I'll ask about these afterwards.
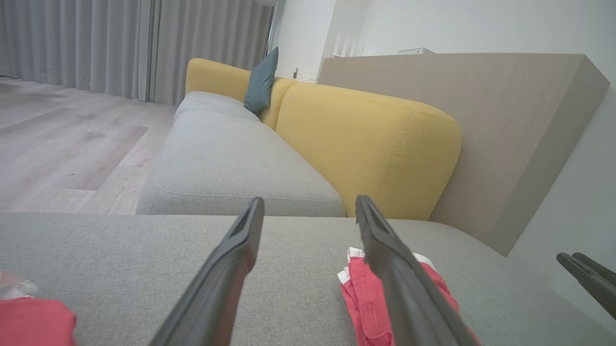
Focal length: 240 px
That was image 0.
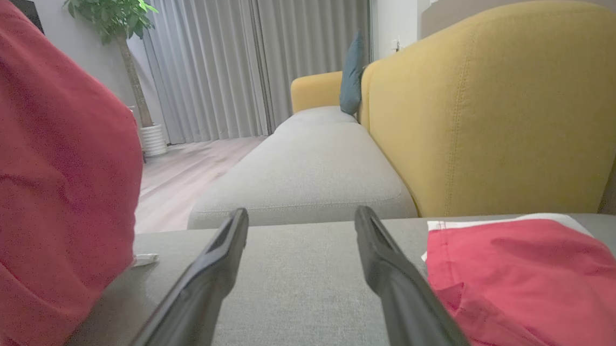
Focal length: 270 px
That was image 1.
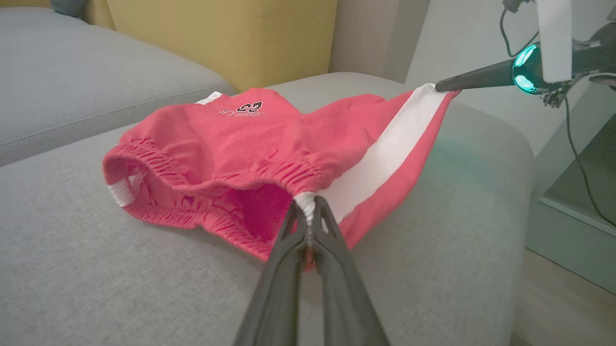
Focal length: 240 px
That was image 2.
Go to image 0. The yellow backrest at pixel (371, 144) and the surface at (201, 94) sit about one hundred eighty-seven centimetres from each other.
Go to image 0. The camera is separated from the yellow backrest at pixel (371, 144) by seventy-three centimetres.
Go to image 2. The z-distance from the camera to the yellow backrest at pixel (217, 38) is sixty-three centimetres.
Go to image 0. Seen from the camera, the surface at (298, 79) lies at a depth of two hundred eighteen centimetres.
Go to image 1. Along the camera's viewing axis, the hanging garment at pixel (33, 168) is nineteen centimetres out.
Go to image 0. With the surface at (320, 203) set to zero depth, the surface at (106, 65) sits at two hundred two centimetres.
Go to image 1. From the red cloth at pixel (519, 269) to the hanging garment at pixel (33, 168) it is thirty-eight centimetres.
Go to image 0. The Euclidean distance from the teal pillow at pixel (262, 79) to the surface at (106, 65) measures two hundred thirty-eight centimetres.
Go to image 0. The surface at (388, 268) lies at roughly seven centimetres from the camera.
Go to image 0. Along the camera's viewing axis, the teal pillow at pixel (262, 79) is one hundred seventy-seven centimetres out.
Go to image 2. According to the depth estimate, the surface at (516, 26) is sixty-three centimetres from the camera.
